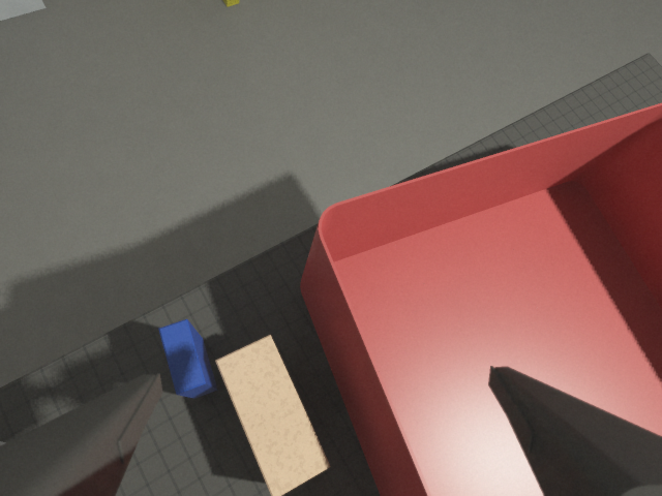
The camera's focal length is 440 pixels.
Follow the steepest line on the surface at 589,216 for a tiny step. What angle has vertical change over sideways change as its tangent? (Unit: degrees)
0
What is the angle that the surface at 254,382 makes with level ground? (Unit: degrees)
0
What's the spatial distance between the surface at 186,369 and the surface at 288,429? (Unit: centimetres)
6.2
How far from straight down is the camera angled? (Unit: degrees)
22
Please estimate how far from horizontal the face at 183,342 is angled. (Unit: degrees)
0
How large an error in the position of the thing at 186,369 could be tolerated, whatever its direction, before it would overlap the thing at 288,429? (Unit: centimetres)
0.7
